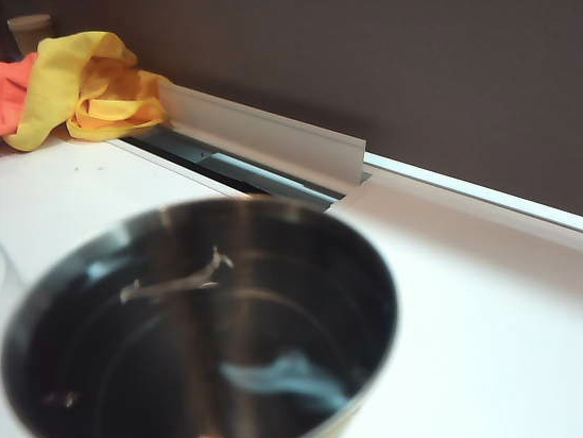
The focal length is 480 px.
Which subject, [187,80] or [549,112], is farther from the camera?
[187,80]

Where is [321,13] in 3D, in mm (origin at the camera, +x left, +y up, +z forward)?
(-31, 212, 503)

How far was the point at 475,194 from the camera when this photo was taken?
0.513 meters

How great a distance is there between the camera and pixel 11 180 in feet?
1.958

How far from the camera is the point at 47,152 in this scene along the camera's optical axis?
25.78 inches

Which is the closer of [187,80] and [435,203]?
[435,203]

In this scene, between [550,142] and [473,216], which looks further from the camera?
[473,216]

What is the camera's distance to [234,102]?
0.624 meters

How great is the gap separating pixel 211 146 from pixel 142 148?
0.093 m

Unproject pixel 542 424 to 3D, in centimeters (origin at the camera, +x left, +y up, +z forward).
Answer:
(-15.5, -12.7, 29.5)

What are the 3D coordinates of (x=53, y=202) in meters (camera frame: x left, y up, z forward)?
(0.265, 0.018, 0.548)

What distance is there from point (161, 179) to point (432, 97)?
1.047 ft

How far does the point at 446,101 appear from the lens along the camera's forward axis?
460mm

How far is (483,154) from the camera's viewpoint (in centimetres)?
46.3

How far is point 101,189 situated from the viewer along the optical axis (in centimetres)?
56.5

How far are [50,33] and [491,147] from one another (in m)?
0.782

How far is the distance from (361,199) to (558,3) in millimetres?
244

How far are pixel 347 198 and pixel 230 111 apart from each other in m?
0.211

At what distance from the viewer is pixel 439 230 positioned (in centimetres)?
46.6

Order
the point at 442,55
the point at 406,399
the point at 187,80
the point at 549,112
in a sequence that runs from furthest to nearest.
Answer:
the point at 187,80
the point at 442,55
the point at 549,112
the point at 406,399

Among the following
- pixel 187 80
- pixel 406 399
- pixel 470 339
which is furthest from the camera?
pixel 187 80

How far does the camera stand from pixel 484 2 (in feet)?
1.301

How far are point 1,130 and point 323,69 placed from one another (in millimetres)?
429
